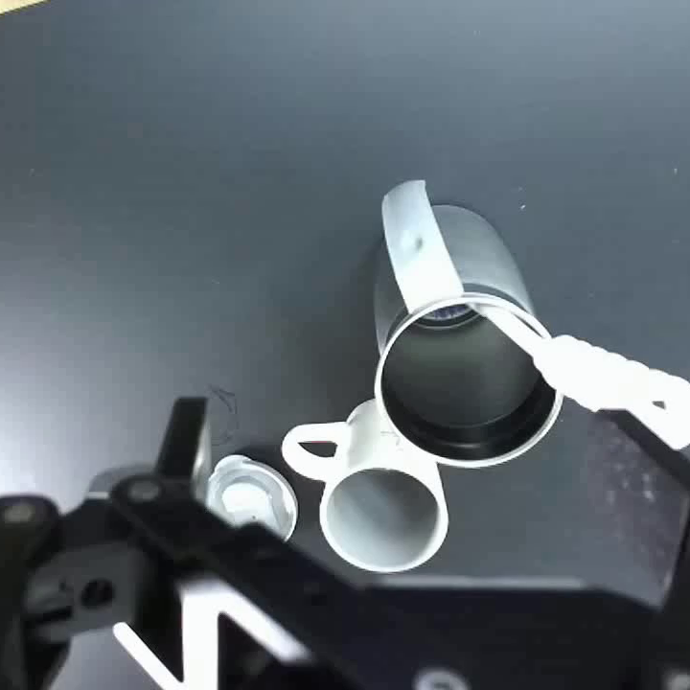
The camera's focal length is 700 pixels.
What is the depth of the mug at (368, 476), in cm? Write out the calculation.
True size ≈ 12.5 cm
Endpoints: (339, 421), (415, 566)
Apparent size = √((415 - 339)² + (566 - 421)²) = 164 px
Distance = focal length · true size / apparent size = 700 · 12.5 / 164 = 53.4 cm
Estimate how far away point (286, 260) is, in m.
0.552
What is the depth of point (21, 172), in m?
0.564
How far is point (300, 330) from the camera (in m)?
0.570
